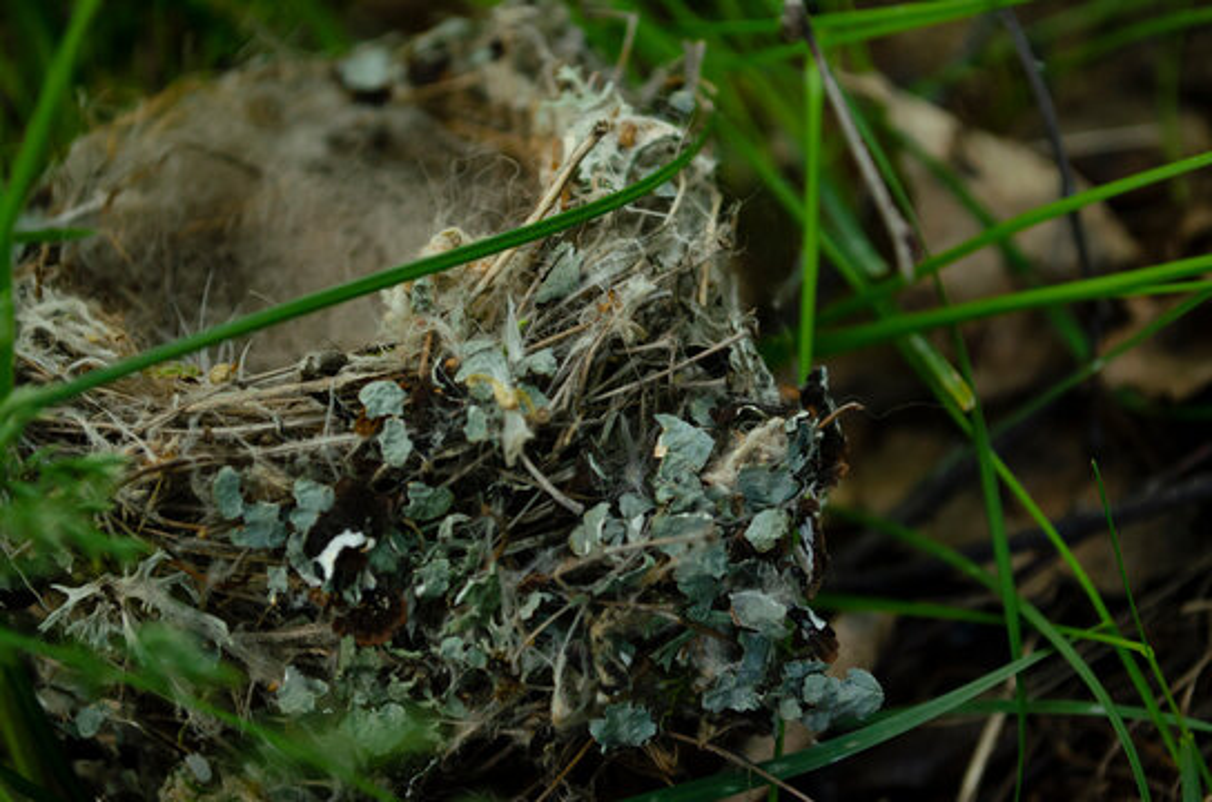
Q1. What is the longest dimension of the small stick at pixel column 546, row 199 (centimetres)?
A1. 2.4 cm

